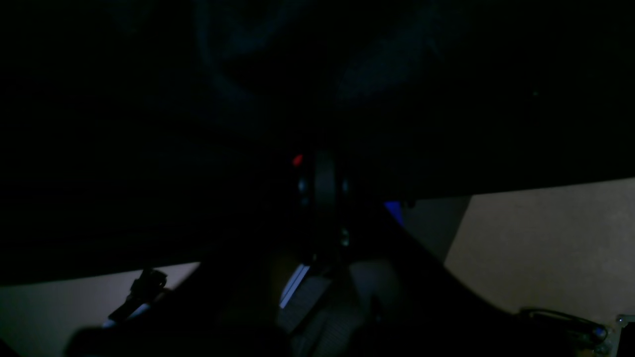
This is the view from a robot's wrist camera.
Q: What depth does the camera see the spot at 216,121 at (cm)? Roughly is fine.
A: Around 17 centimetres.
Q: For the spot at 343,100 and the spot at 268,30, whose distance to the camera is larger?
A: Probably the spot at 343,100.
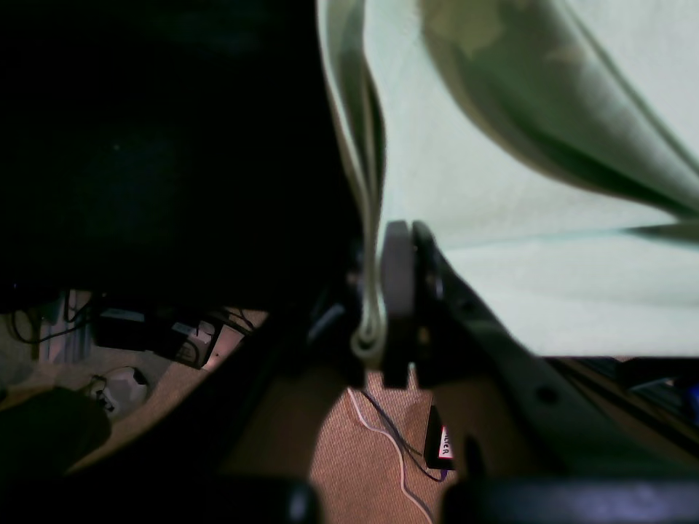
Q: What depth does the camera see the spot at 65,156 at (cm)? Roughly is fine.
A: Around 14 centimetres.
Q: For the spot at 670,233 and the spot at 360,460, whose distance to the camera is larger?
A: Probably the spot at 360,460.
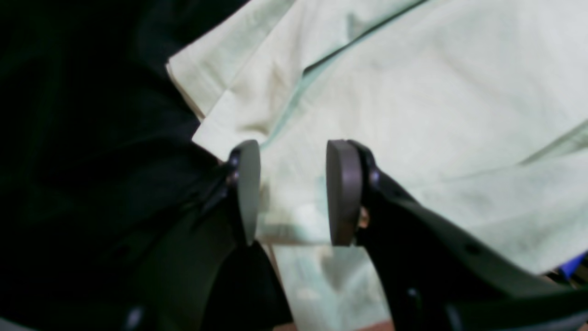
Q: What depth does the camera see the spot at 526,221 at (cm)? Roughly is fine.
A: Around 16 centimetres.
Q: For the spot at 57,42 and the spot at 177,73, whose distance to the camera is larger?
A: Probably the spot at 57,42.
